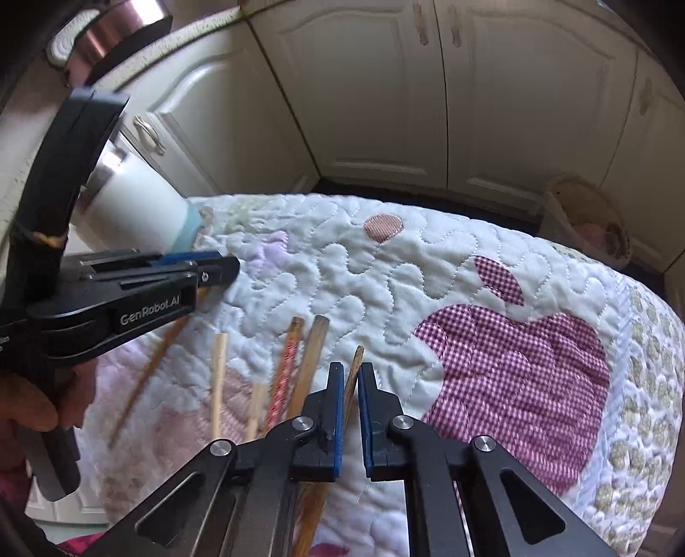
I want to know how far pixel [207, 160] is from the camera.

approximately 47.6 cm

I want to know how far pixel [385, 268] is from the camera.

approximately 15.3 cm

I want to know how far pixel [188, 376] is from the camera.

approximately 16.1 cm

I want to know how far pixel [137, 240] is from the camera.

approximately 17.1 cm

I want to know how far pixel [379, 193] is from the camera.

approximately 85.3 cm

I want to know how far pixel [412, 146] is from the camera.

approximately 63.6 cm

